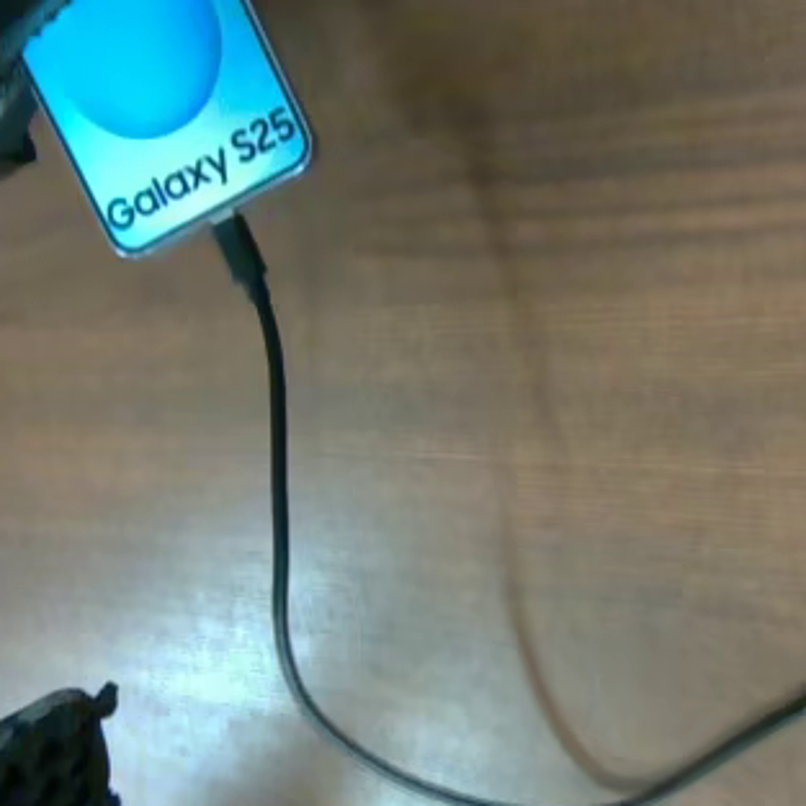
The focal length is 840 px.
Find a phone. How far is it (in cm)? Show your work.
Pixel: (171, 106)
Edges: (63, 141), (267, 42)
Apparent span = sqrt((267 - 63)^2 + (141 - 42)^2) = 227 px
Physical span: about 6.7 cm
Distance from the camera = focal length * physical span / apparent span = 840 * 6.7 / 227 = 24.8 cm
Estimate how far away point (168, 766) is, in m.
0.382
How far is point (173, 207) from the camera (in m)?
0.242
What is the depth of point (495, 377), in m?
0.272
